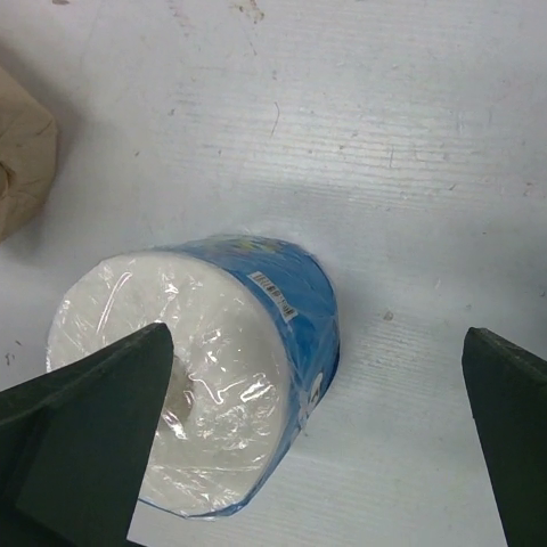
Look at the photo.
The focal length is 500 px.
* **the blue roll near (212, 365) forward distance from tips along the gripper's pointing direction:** 13 mm
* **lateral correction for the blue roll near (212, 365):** left
